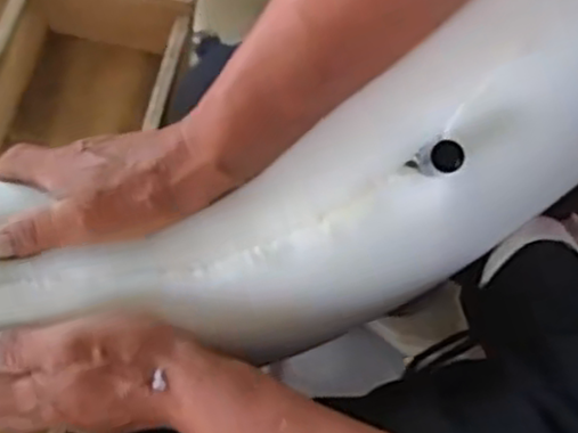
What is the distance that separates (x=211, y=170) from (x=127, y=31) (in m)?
0.326

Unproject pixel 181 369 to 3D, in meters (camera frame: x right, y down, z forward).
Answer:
(-0.056, 0.080, 0.407)

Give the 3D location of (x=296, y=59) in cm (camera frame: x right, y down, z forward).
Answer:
(0.3, -8.1, 41.0)

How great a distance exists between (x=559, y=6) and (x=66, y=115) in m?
0.437

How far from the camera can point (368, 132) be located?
0.431 m

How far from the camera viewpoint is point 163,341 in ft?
1.364

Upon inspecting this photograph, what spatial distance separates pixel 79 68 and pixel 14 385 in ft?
1.202

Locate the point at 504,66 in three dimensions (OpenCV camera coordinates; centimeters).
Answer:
(10.4, -7.4, 41.2)

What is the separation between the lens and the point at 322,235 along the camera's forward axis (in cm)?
43.4

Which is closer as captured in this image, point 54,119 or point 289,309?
point 289,309

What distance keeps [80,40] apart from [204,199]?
0.345 metres

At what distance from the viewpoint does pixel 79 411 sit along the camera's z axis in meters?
0.413

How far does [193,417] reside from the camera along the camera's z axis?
393mm

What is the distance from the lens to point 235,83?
0.419 meters

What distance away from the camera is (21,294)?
0.434 metres

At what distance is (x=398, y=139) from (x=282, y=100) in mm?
64

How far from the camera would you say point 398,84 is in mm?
432

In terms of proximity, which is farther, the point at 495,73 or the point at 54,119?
the point at 54,119

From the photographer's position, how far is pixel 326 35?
40.4 centimetres

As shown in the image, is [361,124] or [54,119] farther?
[54,119]

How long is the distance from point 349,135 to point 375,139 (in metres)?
0.014
